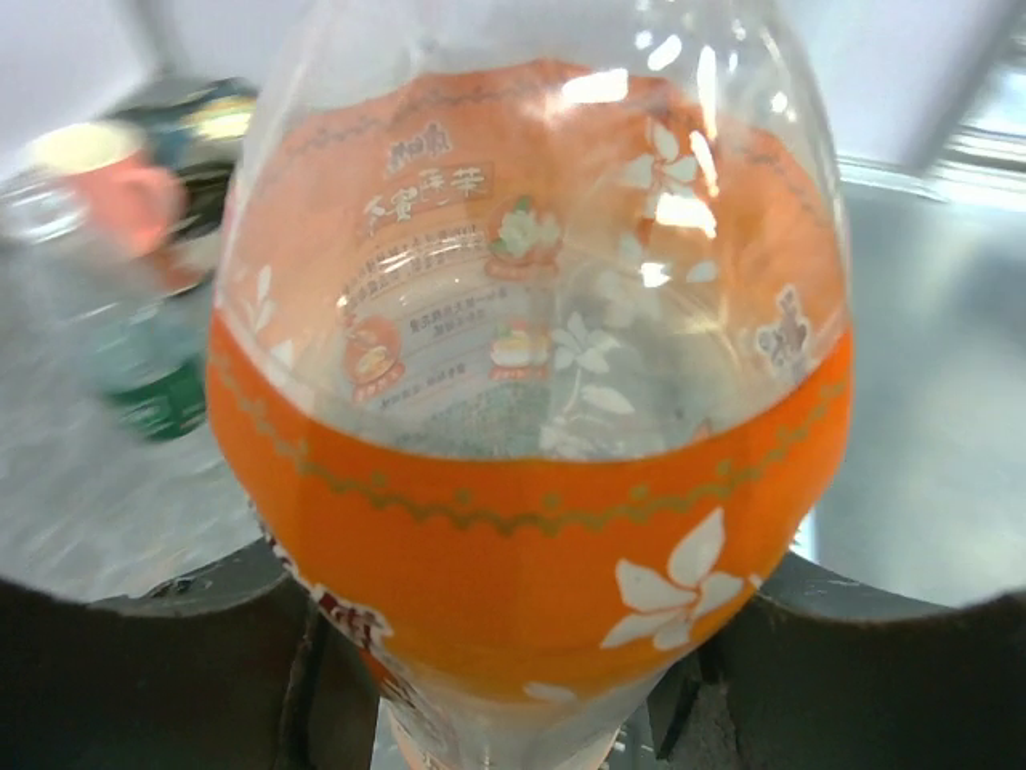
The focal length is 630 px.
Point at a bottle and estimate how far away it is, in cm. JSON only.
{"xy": [130, 344], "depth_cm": 35.6}
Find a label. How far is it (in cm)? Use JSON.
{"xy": [162, 409], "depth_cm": 39.1}
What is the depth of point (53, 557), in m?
0.417
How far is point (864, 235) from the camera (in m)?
0.689
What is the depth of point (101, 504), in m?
0.443
